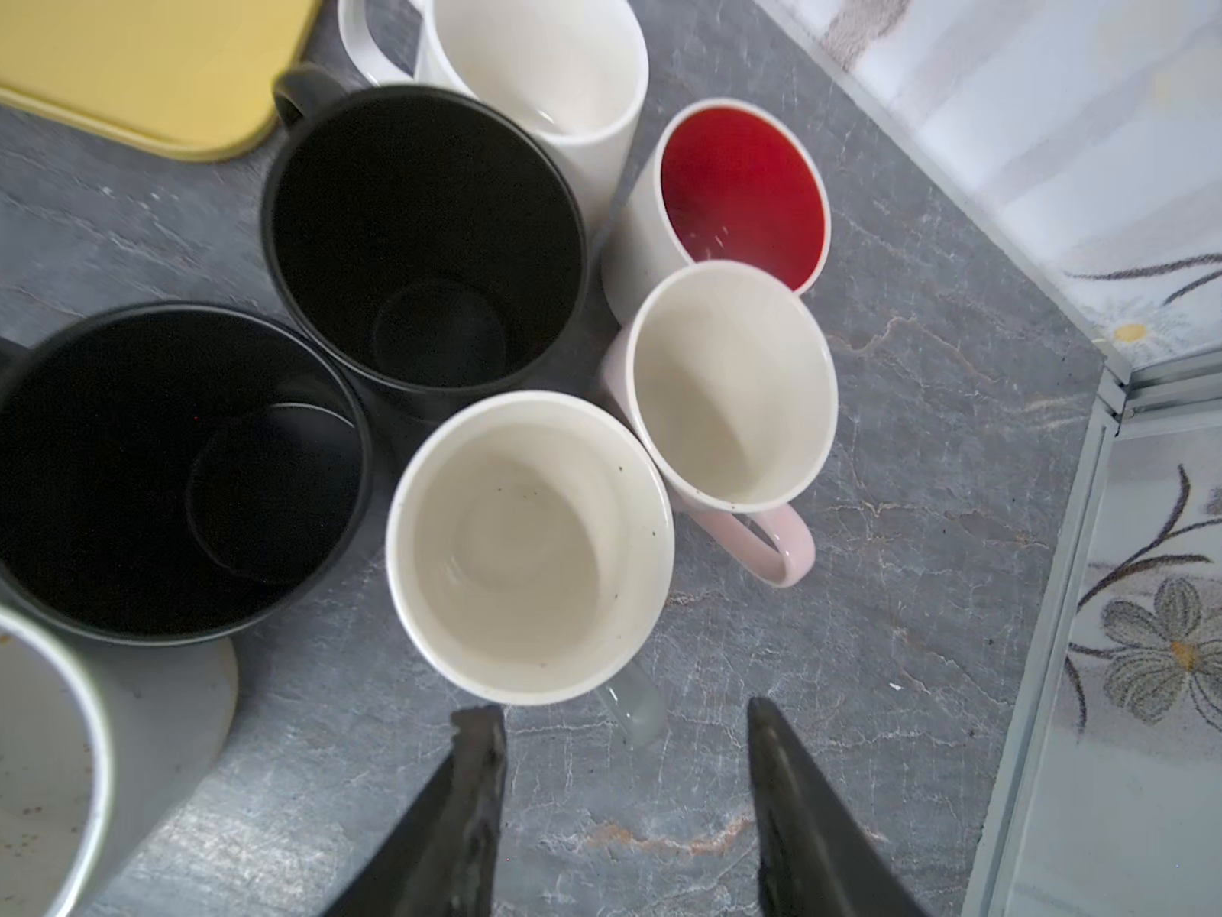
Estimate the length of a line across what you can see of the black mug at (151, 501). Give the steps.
True size ≈ 7.6 cm
Edge pixels: (134, 306), (165, 644)
Apparent size = √((165 - 134)² + (644 - 306)²) = 339 px
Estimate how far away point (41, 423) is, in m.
0.123
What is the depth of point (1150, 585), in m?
0.389
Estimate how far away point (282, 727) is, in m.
0.202
